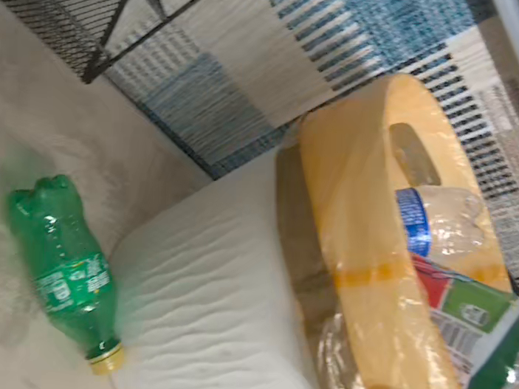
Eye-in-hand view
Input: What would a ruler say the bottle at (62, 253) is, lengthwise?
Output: About 15.5 centimetres.
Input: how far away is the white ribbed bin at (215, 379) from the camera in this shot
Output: About 37.3 centimetres.
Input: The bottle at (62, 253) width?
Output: About 5.8 centimetres.
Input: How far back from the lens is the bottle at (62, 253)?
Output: About 39.5 centimetres.
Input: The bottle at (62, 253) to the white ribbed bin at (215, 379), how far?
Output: About 15.1 centimetres.
